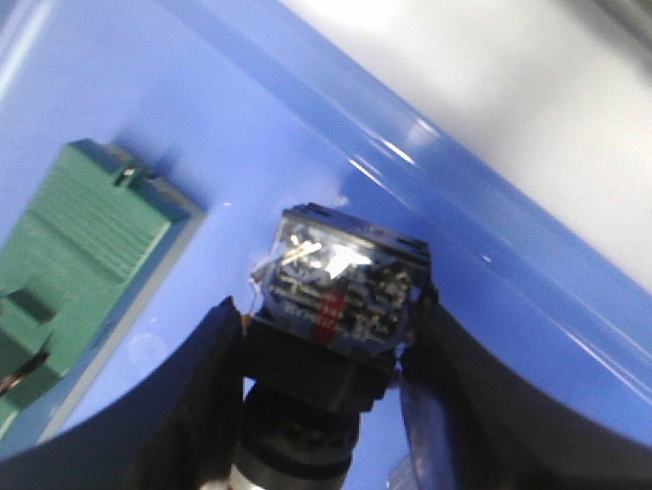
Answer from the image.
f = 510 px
**Question:** Let me know the depth of the spot at pixel (126, 423). A rough figure will do.
**Answer:** 0.07 m.

**Question:** Range to the spot at pixel (497, 273)? A rough figure will do.
**Answer:** 0.18 m.

**Question:** Do you think the spot at pixel (463, 72) or the spot at pixel (248, 402) is closer to the camera?
**Answer:** The spot at pixel (248, 402).

